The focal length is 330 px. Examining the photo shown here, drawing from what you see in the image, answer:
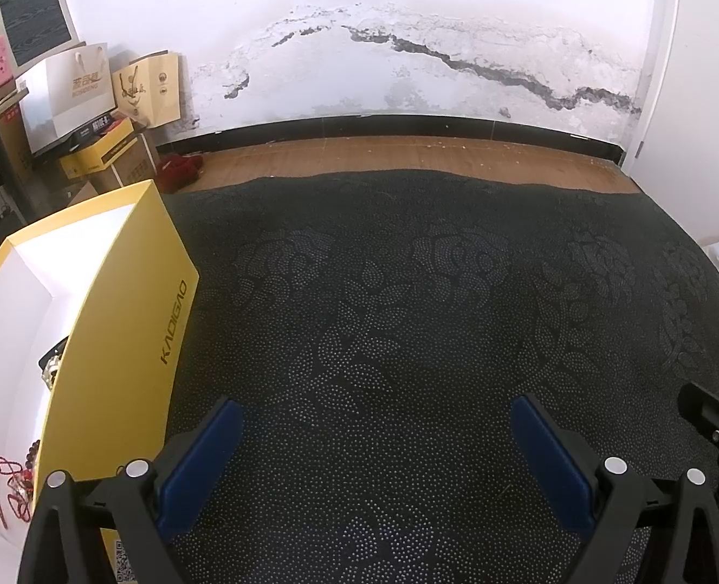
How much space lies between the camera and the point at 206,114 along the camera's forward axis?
130.6 centimetres

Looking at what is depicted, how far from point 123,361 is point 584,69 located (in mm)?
1850

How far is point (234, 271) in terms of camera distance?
0.947 ft

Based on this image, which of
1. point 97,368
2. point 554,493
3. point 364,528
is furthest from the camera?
point 364,528

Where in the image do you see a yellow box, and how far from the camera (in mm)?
[122,342], 160 mm

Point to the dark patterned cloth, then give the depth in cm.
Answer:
(399, 304), 25.7 cm

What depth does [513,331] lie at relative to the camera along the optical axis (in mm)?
235

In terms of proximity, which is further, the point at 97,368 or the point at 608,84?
the point at 608,84

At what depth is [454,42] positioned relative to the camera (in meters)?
1.07

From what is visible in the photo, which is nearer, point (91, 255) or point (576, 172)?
point (91, 255)

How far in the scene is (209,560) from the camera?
0.452 ft

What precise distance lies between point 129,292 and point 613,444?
1.129 ft

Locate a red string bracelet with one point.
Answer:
(12, 485)

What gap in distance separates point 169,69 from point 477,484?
1.66 metres

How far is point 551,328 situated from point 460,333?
80mm

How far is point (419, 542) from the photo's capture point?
14.8 centimetres

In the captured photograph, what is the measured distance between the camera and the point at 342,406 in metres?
0.21

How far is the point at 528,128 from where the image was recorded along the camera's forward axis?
4.354 feet

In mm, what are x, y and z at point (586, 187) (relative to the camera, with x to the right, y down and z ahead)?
(1001, -478, 1176)

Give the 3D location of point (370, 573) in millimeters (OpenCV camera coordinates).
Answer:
(4, 157, 137)
